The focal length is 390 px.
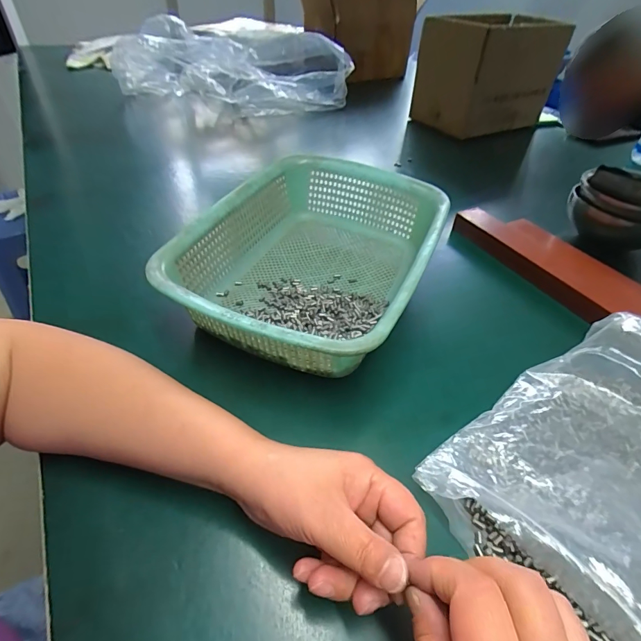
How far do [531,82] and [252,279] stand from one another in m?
0.724

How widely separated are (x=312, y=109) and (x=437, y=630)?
1042 mm

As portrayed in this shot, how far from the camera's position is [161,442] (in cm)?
23.7

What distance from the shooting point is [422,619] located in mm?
170

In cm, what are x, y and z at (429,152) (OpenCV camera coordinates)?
(22.9, -34.8, 83.2)

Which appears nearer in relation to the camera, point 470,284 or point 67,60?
point 470,284

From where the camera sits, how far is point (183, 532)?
250 mm

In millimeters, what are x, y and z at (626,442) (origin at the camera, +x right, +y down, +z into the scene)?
(248, 100, 308)

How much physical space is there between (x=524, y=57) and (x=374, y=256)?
0.534 metres

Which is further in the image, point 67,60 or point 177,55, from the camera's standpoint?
point 67,60

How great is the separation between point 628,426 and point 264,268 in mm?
384

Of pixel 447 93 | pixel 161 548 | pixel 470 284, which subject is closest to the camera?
pixel 161 548

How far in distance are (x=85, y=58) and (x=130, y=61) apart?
0.721 ft

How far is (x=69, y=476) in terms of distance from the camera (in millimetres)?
265

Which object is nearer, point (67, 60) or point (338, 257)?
point (338, 257)

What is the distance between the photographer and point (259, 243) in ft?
1.560

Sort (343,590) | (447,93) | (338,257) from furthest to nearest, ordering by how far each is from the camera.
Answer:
(447,93), (338,257), (343,590)

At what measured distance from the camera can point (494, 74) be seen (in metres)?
0.758

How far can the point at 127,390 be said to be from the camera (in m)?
0.250

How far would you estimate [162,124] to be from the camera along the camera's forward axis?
1001mm

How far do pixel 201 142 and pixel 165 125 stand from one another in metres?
0.098

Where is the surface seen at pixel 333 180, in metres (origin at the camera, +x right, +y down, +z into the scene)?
(0.017, -0.177, 0.508)

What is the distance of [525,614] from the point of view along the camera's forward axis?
0.144 meters
